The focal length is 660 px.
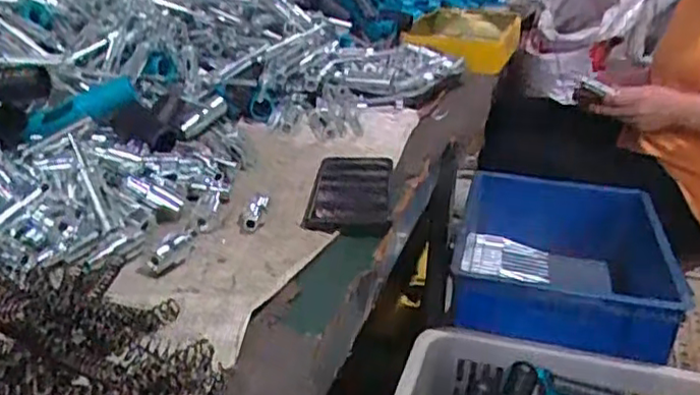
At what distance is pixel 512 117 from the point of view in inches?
45.65

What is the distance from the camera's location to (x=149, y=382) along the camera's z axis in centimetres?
35.7

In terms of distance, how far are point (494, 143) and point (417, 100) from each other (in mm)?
260

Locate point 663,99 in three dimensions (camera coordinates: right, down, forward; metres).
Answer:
(0.558, -0.175, 1.172)

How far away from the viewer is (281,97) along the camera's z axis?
947mm

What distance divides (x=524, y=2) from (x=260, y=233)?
6.324 feet

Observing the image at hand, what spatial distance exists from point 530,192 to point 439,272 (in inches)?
8.87

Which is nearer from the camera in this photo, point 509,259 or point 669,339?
point 669,339

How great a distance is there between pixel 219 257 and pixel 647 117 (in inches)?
36.81

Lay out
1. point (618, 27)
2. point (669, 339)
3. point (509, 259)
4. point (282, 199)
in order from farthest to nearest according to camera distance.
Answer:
1. point (618, 27)
2. point (509, 259)
3. point (669, 339)
4. point (282, 199)

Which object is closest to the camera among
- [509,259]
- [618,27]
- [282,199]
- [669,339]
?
[282,199]

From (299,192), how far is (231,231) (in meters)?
0.097

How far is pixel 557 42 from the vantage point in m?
2.103

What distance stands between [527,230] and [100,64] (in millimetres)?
787

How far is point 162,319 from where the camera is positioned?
1.407 feet

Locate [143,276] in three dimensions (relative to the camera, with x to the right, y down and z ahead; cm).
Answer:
(-15.2, 5.8, 48.6)

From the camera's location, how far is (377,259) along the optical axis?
539 millimetres

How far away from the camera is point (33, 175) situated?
0.550 m

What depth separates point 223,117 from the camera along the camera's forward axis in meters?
0.813

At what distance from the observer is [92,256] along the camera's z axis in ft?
1.607

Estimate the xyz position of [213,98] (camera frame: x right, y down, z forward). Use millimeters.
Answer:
(-177, -128, 852)

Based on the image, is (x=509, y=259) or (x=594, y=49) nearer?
(x=509, y=259)

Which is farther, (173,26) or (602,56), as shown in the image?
(602,56)
